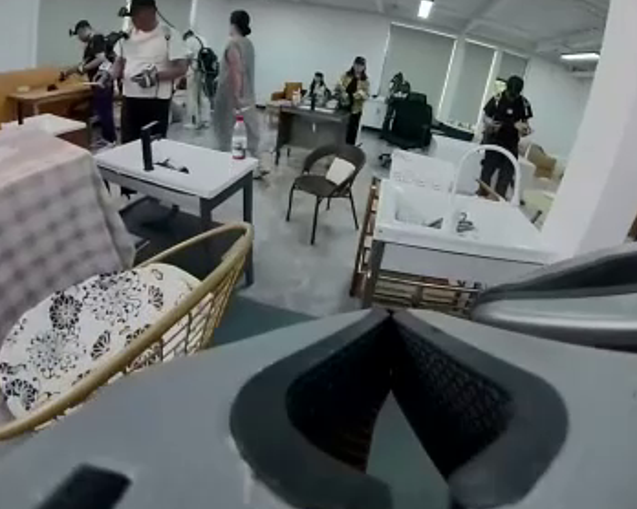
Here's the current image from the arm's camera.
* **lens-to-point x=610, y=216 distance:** 0.61 m
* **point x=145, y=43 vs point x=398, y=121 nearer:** Point x=145, y=43
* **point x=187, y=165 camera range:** 1.26 m
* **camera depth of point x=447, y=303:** 1.64 m
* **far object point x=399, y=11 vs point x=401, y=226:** Point x=399, y=11
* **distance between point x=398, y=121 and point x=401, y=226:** 3.50 m
